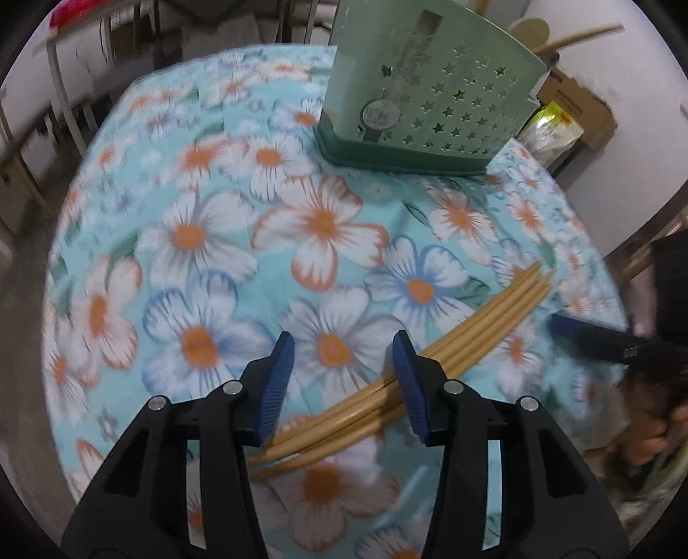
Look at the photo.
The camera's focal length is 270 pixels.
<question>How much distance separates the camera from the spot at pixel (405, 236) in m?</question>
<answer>From the viewpoint of this photo, the spot at pixel (405, 236) is 0.157 metres away.</answer>
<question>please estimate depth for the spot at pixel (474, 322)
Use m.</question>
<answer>The spot at pixel (474, 322) is at a depth of 0.140 metres.</answer>
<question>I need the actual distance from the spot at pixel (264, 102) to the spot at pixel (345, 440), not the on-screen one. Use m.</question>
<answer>The spot at pixel (345, 440) lies at a distance from the spot at pixel (264, 102) of about 0.253 metres.</answer>
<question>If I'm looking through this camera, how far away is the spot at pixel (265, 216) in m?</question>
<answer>By my estimate, the spot at pixel (265, 216) is 0.137 metres from the camera.</answer>
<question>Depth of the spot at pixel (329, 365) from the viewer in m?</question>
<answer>By my estimate, the spot at pixel (329, 365) is 0.114 metres from the camera.</answer>
